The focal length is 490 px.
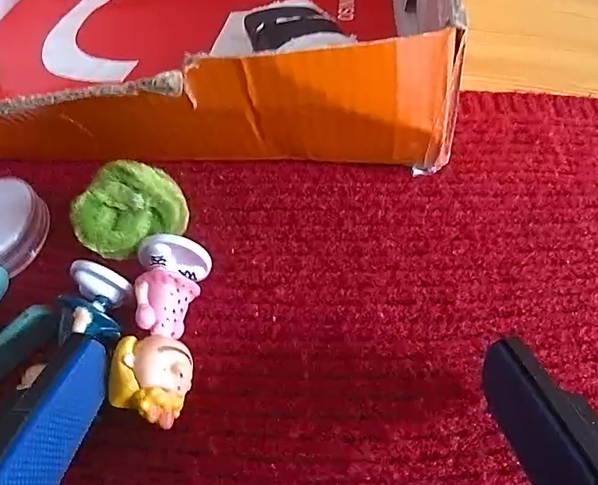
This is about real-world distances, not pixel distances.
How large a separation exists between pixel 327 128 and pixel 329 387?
0.244 feet

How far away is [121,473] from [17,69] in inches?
8.36

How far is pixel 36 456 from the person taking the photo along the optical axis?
75mm

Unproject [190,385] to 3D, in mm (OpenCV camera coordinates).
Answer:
(-28, 38, 123)

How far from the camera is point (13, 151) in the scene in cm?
16.7

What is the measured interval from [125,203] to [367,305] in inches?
2.82

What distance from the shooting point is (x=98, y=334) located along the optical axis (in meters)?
0.120

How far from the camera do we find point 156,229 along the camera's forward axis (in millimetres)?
132

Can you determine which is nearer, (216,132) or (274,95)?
(274,95)

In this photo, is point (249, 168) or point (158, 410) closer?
point (158, 410)

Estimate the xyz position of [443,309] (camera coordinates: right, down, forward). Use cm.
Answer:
(4.0, 1.9, 13.2)

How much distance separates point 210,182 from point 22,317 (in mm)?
76

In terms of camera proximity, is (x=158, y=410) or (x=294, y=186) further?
(x=294, y=186)

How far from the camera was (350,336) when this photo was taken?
0.425 feet

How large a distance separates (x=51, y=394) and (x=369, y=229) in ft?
0.333

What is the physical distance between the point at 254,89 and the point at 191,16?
143mm

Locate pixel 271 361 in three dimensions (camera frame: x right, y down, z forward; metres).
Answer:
(-0.007, 0.031, 0.127)

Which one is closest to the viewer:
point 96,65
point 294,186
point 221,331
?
point 221,331

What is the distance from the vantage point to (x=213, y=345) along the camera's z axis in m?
0.130

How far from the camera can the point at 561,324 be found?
0.126 metres

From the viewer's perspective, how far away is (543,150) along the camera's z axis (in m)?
0.164

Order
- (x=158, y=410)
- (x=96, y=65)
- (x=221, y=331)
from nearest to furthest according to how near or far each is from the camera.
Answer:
(x=158, y=410)
(x=221, y=331)
(x=96, y=65)

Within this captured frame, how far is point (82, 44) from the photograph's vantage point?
22.7cm
